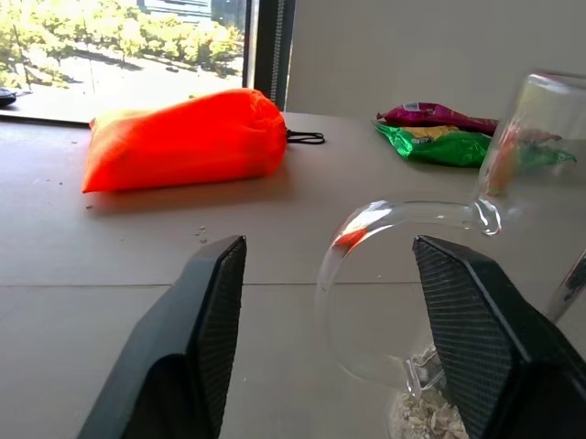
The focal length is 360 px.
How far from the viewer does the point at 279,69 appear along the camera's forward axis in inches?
26.69

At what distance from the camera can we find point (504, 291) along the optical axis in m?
0.068

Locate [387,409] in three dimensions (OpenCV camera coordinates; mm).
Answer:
(32, 64, 121)

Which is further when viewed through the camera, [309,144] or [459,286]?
[309,144]

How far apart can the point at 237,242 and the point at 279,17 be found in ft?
2.212

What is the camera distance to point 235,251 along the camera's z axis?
0.086m

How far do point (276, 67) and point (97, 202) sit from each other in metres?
0.539

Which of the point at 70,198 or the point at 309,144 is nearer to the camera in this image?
the point at 70,198

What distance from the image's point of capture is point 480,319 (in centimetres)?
6.6

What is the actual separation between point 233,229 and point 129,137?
9.9 cm

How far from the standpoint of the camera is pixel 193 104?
270mm

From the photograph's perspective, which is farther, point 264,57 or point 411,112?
point 264,57

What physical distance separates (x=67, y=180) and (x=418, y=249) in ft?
0.833

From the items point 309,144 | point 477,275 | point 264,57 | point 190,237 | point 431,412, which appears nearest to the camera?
point 477,275

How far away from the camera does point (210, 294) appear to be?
6.8 centimetres

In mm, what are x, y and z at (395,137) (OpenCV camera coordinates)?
(126, -104, 447)

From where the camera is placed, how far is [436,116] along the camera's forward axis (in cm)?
46.7

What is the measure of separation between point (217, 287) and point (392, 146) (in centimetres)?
41.7

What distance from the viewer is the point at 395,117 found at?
0.490 metres

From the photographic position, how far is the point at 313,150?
39.0 cm

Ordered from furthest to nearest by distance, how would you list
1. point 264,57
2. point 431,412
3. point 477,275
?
point 264,57 > point 431,412 > point 477,275

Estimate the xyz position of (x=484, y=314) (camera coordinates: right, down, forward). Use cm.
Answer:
(3.5, 1.7, 6.6)
